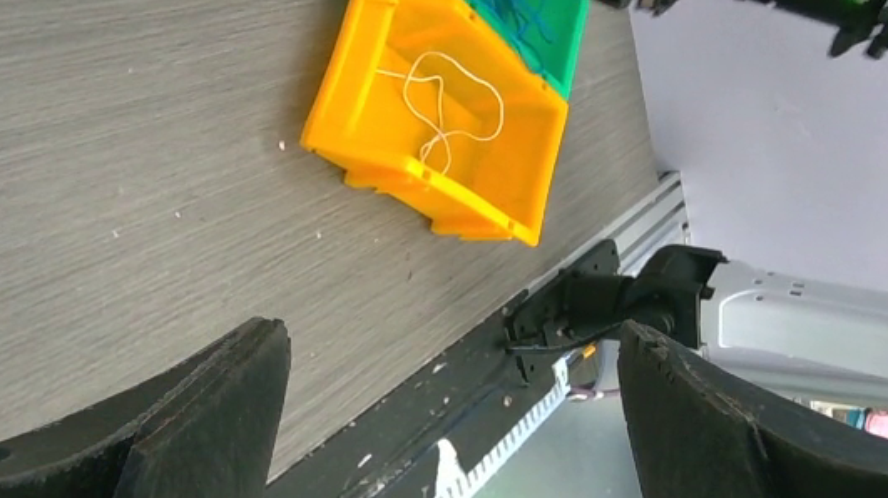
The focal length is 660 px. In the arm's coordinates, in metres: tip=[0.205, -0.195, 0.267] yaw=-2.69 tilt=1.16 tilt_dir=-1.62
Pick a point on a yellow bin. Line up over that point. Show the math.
Yellow bin: at (352, 129)
Going straight down, the gripper lands at: (64, 308)
Gap right in the image ≈ 0.136 m
Gap up in the image ≈ 0.105 m
Image right, in the arm's axes = (cos(yaw), sin(yaw)) = (cos(-2.69), sin(-2.69)) = (-0.900, -0.436)
Image up, in the arm's axes = (-sin(yaw), cos(yaw)) = (0.436, -0.900)
Move = gap right · image right + gap up · image up = 0.136 · (-0.900, -0.436) + 0.105 · (0.436, -0.900) = (-0.077, -0.154) m
New position = tip + move = (0.205, -0.195) + (-0.077, -0.154) = (0.128, -0.349) m
Length of the move = √((-0.077)² + (-0.154)²) = 0.172 m
Lined up before moving (within 0.02 m)? 0.172 ≥ 0.02, so no
